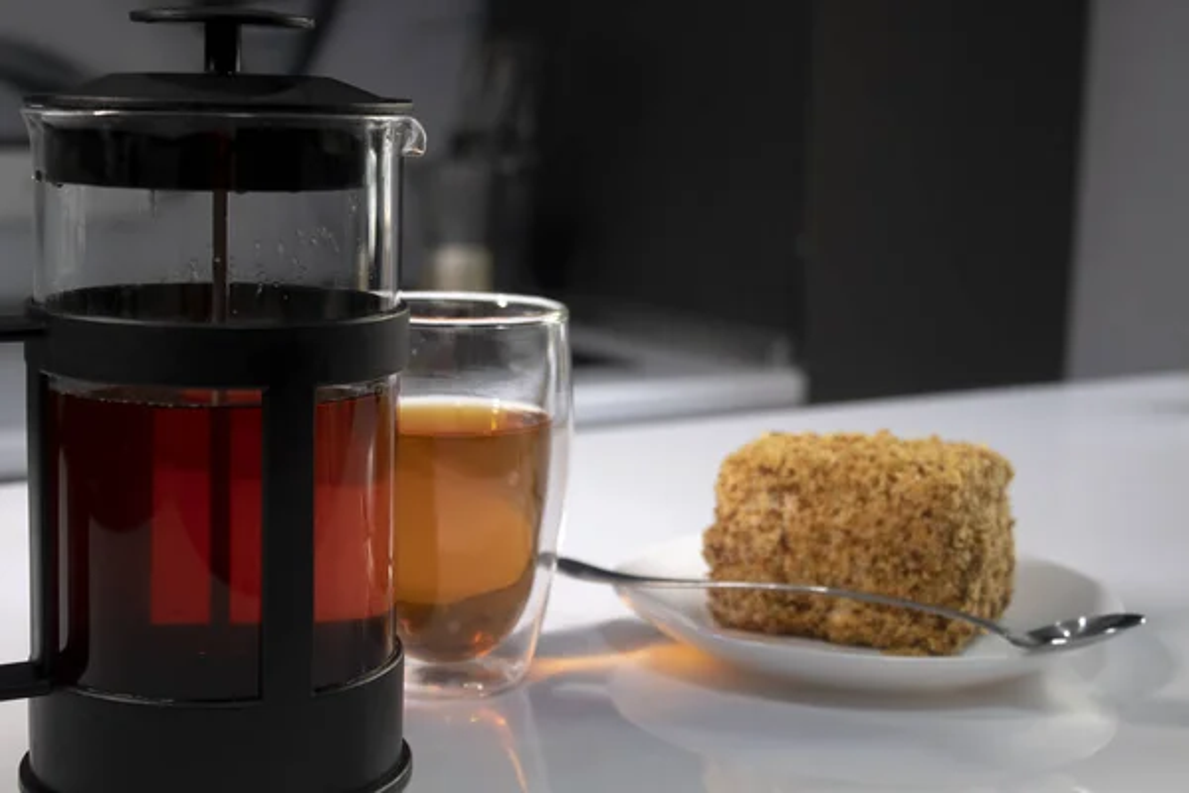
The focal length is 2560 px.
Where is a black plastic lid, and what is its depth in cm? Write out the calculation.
Location: (209, 135)
Opposite edges: (42, 127), (411, 108)
Size in the image = √((411 − 42)² + (127 − 108)²) = 369 px
Actual size ≈ 9.0 cm
Distance from the camera = focal length × actual size / size in the image = 2560 × 9.0 / 369 = 62.4 cm
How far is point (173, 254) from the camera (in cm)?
64.4
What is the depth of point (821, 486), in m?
0.787
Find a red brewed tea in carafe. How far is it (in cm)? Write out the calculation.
Location: (207, 538)
Opposite edges: (60, 534), (389, 538)
Size in the image = √((389 − 60)² + (538 − 534)²) = 329 px
Actual size ≈ 8.2 cm
Distance from the camera = focal length × actual size / size in the image = 2560 × 8.2 / 329 = 63.8 cm
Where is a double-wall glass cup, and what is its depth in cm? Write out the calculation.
Location: (478, 486)
Opposite edges: (462, 692), (494, 296)
Size in the image = √((494 − 462)² + (692 − 296)²) = 397 px
Actual size ≈ 11.8 cm
Distance from the camera = focal length × actual size / size in the image = 2560 × 11.8 / 397 = 76.1 cm
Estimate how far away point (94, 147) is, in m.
0.622
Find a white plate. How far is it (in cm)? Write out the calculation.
Location: (859, 663)
Opposite edges: (621, 595), (1120, 607)
Size in the image = √((1120 − 621)² + (607 − 595)²) = 499 px
Actual size ≈ 14.7 cm
Distance from the camera = focal length × actual size / size in the image = 2560 × 14.7 / 499 = 75.4 cm
